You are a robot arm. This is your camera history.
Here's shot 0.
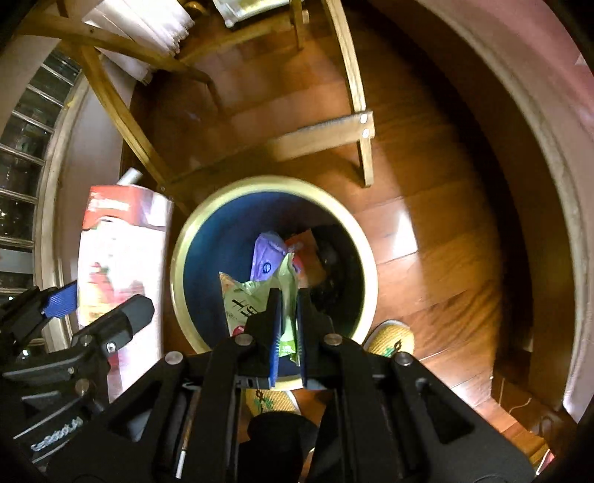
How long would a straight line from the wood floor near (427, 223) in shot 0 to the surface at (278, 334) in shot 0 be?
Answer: approx 0.444 m
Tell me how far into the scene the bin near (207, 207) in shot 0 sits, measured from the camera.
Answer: Maybe 0.261 m.
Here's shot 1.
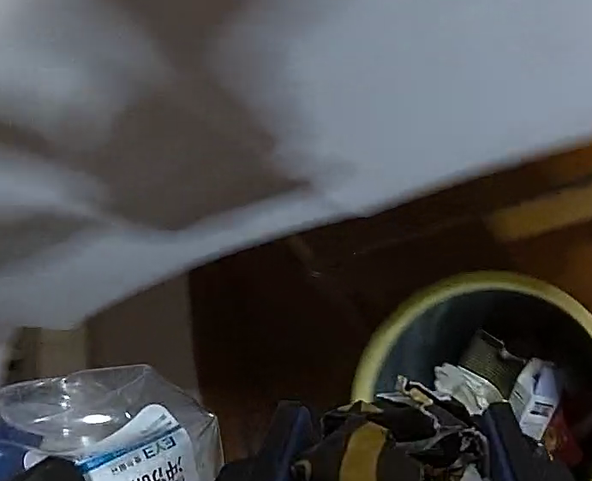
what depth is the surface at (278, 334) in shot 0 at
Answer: I'd say 0.089 m.
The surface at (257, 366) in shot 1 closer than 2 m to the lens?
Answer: yes
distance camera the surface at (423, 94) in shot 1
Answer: Its depth is about 0.127 m.
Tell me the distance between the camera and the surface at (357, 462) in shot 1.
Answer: Around 0.093 m.
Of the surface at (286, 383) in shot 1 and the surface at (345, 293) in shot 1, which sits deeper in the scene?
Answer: It's the surface at (286, 383) in shot 1.
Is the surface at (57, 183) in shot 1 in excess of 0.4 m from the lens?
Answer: no
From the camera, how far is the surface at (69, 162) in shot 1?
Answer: About 0.143 m from the camera.
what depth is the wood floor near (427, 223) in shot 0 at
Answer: 0.421 m.
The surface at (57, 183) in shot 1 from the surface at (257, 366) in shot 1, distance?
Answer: Just about 0.700 m.
